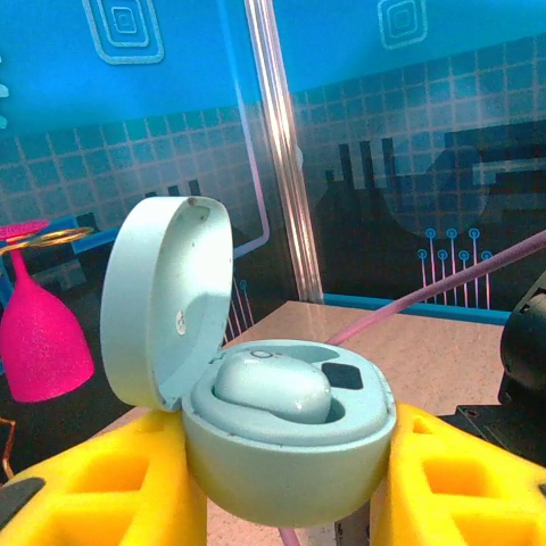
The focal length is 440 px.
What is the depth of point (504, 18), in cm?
59.5
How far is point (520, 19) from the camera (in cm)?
58.5
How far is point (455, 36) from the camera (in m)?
0.638
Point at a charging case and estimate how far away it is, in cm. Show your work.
Pixel: (278, 472)
Opposite edges: (114, 244), (361, 504)
Apparent span = sqrt((361 - 114)^2 + (504 - 244)^2) = 359 px
True span ≈ 5.7 cm
Depth = focal length * true span / apparent span = 440 * 5.7 / 359 = 7.0 cm
